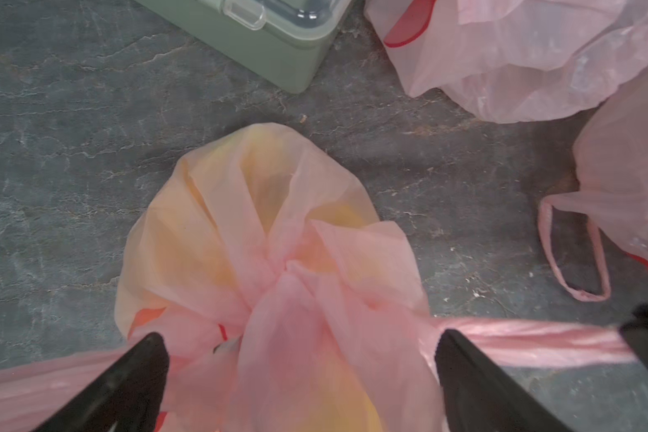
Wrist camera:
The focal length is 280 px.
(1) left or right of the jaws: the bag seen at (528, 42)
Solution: The answer is right.
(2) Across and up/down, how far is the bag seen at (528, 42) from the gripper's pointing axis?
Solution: It's 15.5cm to the right and 9.7cm up in the gripper's frame.
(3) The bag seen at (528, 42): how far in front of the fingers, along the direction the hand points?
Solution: The bag seen at (528, 42): 15.2cm.
